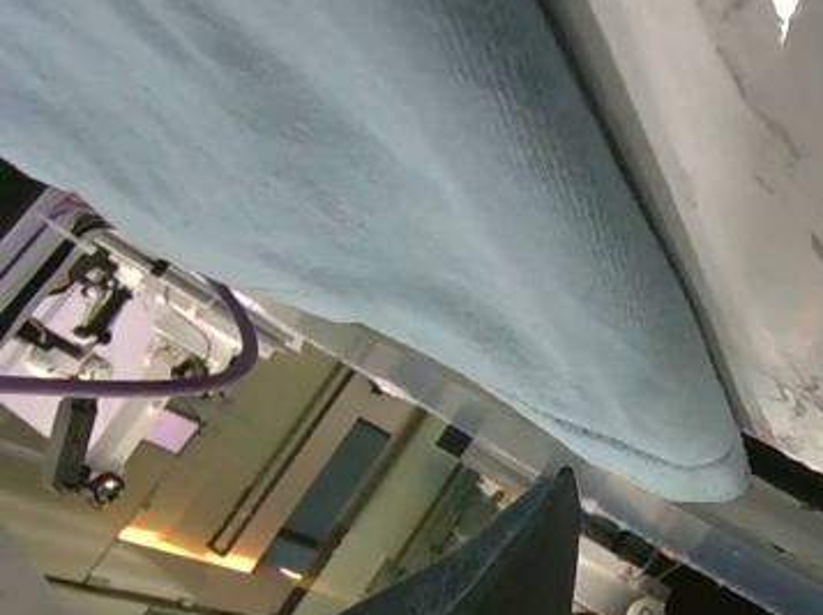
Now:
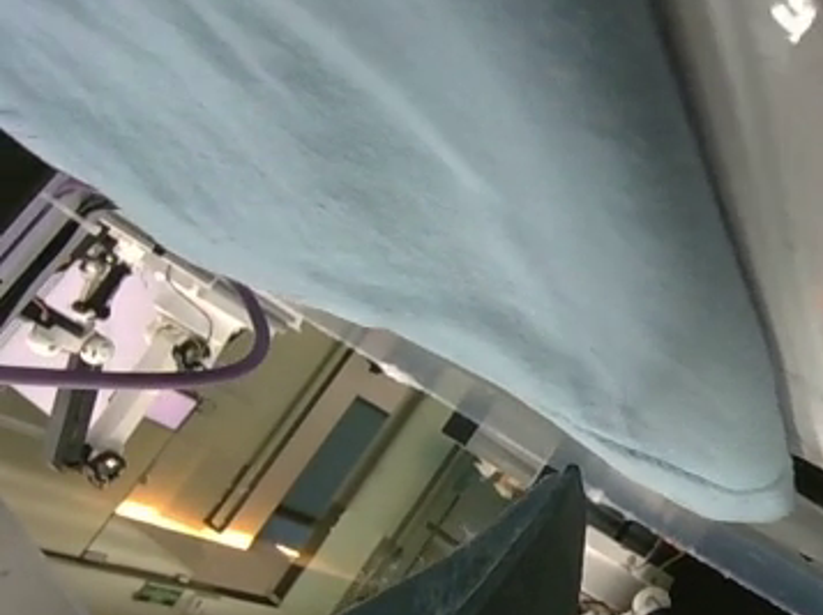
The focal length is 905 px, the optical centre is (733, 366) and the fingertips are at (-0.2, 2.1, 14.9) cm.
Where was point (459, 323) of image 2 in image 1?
[410, 304]
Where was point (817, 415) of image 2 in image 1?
[757, 388]
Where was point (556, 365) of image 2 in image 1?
[506, 343]
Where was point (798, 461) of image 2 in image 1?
[750, 440]
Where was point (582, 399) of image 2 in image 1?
[533, 379]
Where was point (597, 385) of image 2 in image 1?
[546, 362]
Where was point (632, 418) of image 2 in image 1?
[581, 395]
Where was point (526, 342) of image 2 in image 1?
[475, 320]
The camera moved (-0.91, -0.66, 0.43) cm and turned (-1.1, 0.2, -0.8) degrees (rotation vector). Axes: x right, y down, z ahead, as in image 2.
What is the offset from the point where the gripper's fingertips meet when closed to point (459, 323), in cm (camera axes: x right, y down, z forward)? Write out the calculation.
Match in image 1: (410, 304)
Lens distortion: small
Without the rotation = (410, 304) rotated by (1.1, -0.2, 0.8) degrees = (407, 282)
Disparity in x = 407 − 459 = -52 px
Pixels from centre = 407 − 733 = -326 px
Depth = (focal length × move right − pixels from centre × move ahead) / disparity = (905 × (-0.91) − (-326) × 0.43) / (-52) = (-823.55 − (-140.18)) / (-52) = -683.37 / (-52) = 13.1 cm
Right of the camera = (x − centre x) × depth / focal length = (459 − 733) × 13.1 / 905 = -4.0 cm
Down from the camera = (y − centre y) × depth / focal length = (323 − 366) × 13.1 / 905 = -0.6 cm
From the fingertips = (right, down, depth) − fingertips = (-4.0, -0.6, 13.1) − (-0.2, 2.1, 14.9) = (-3.8, -2.7, -1.8) cm
Between the fingers? no
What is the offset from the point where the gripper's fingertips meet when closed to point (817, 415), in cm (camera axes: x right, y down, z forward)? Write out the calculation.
Match in image 1: (757, 388)
Lens distortion: small
Without the rotation = (757, 388) rotated by (1.1, -0.2, 0.8) degrees = (754, 371)
Disparity in x = 754 − 817 = -63 px
Pixels from centre = 754 − 733 = 21 px
Depth = (focal length × move right − pixels from centre × move ahead) / disparity = (905 × (-0.91) − 21 × 0.43) / (-63) = (-823.55 − 9.03) / (-63) = -832.58 / (-63) = 13.2 cm
Right of the camera = (x − centre x) × depth / focal length = (817 − 733) × 13.2 / 905 = 1.2 cm
Down from the camera = (y − centre y) × depth / focal length = (415 − 366) × 13.2 / 905 = 0.7 cm
From the fingertips = (right, down, depth) − fingertips = (1.2, 0.7, 13.2) − (-0.2, 2.1, 14.9) = (1.4, -1.4, -1.7) cm
Between the fingers? no
